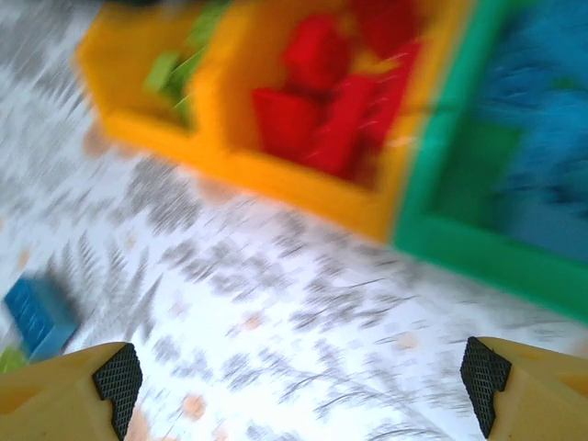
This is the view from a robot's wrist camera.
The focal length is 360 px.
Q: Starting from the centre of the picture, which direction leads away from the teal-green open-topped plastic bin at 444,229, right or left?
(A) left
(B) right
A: (A)
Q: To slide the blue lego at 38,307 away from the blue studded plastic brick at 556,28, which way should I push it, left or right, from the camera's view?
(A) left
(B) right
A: (A)
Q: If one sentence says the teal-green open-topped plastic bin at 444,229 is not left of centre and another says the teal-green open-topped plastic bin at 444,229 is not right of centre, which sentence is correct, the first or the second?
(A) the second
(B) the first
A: (B)
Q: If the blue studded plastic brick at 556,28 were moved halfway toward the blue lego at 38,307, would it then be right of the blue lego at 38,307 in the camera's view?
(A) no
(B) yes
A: (B)
